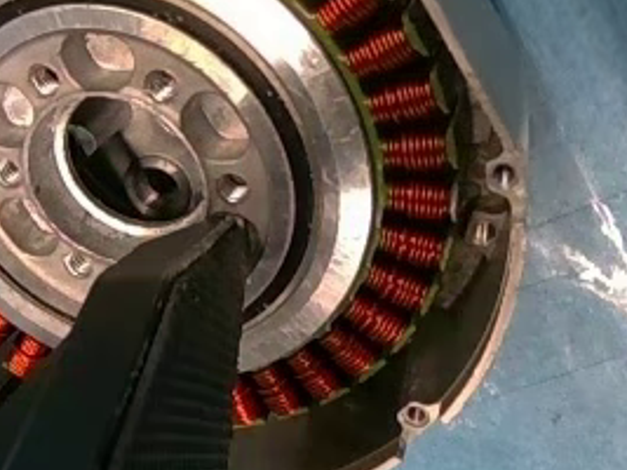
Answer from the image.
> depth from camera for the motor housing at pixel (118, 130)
11.5 centimetres
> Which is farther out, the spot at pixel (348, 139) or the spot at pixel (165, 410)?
the spot at pixel (348, 139)
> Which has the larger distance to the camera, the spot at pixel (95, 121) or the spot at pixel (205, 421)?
the spot at pixel (95, 121)
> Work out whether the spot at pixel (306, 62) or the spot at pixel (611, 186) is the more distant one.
the spot at pixel (611, 186)
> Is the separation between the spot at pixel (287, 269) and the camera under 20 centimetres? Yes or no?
yes
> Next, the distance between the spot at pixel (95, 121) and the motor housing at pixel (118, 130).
0.3 centimetres
